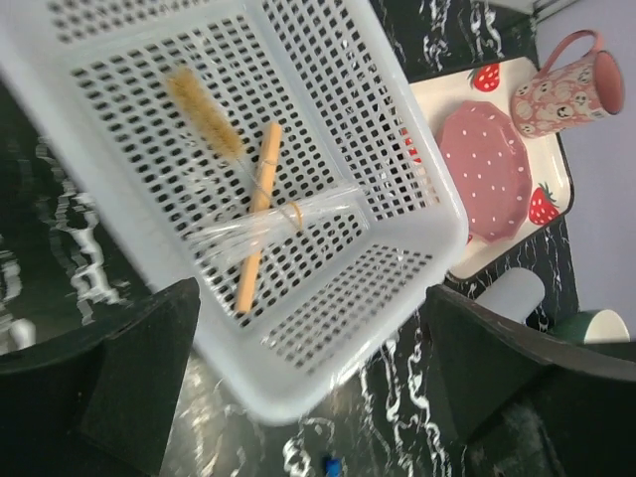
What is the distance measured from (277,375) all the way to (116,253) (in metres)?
0.16

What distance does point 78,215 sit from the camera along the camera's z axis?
0.987 ft

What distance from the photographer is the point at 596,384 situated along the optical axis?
6.2 cm

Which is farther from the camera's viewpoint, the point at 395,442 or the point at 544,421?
the point at 395,442

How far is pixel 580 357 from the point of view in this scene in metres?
0.08

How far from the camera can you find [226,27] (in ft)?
1.21

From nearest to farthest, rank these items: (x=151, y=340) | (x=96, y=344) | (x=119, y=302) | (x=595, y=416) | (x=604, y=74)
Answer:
1. (x=595, y=416)
2. (x=96, y=344)
3. (x=151, y=340)
4. (x=119, y=302)
5. (x=604, y=74)

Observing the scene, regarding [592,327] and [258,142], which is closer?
[258,142]

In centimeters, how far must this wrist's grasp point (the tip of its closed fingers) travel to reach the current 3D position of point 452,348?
5.4

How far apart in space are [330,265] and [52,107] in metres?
0.27

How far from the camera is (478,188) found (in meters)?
0.53

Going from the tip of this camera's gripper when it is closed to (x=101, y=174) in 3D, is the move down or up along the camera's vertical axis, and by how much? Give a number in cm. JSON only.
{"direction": "up", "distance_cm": 5.8}

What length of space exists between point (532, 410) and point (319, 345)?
0.803ft

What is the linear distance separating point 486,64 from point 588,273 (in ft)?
1.37

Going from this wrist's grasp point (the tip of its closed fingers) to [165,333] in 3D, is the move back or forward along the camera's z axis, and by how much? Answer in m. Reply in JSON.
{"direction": "back", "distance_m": 0.035}

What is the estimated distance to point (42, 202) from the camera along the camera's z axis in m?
0.29

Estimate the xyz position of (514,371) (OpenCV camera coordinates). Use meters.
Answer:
(0.044, 0.029, 0.086)

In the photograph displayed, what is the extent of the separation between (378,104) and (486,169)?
0.25 metres

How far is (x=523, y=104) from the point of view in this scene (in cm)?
57.3

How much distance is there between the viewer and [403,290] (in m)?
0.33

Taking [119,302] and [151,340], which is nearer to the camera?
[151,340]

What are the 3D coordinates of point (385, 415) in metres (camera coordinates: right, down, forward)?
(0.075, 0.198, 0.440)

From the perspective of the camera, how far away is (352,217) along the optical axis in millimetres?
429

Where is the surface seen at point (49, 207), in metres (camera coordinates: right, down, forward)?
(-0.206, -0.027, 0.292)

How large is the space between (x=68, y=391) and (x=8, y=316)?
273mm

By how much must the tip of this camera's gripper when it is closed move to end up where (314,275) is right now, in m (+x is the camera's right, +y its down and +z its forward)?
(-0.003, 0.015, 0.248)

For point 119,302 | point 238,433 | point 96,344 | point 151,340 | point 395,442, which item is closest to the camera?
point 96,344
